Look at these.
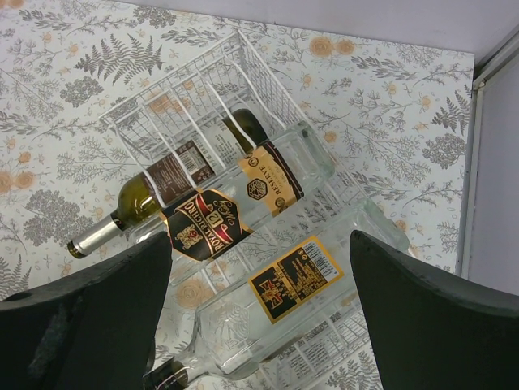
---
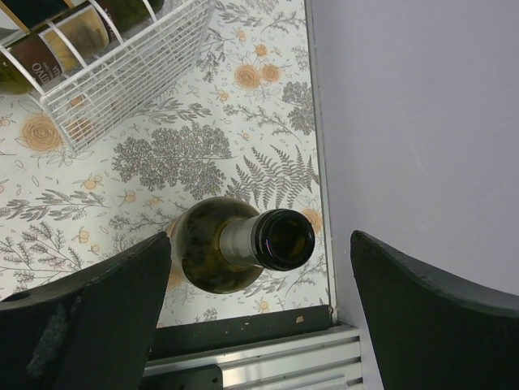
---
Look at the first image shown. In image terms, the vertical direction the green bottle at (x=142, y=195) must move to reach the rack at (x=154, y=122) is up.
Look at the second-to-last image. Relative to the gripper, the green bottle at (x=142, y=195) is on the left.
